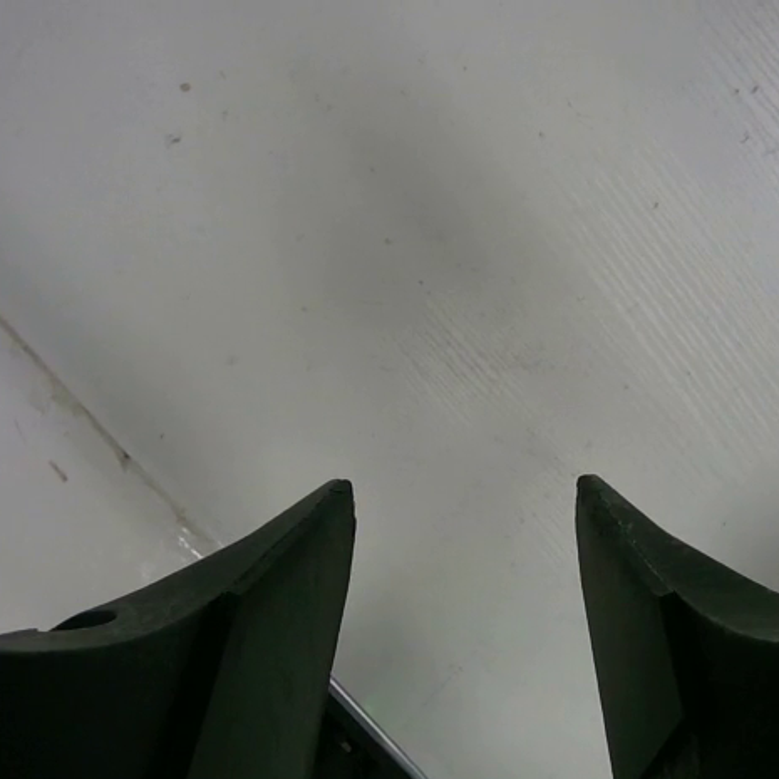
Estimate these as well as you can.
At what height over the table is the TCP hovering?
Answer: The drop is 19.0 cm.
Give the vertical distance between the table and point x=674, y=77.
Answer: Its height is 0.0 cm.
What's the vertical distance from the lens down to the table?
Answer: It's 31.6 cm up.
